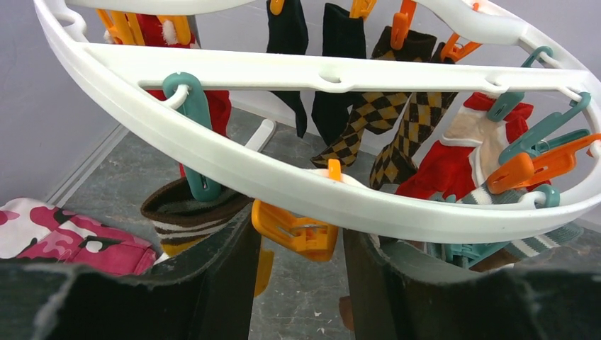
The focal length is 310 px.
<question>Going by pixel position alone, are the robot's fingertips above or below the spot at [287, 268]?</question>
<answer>Above.</answer>
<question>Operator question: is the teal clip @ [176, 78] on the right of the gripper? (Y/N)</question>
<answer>N.</answer>
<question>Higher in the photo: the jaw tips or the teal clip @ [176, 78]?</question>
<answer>The teal clip @ [176, 78].</answer>
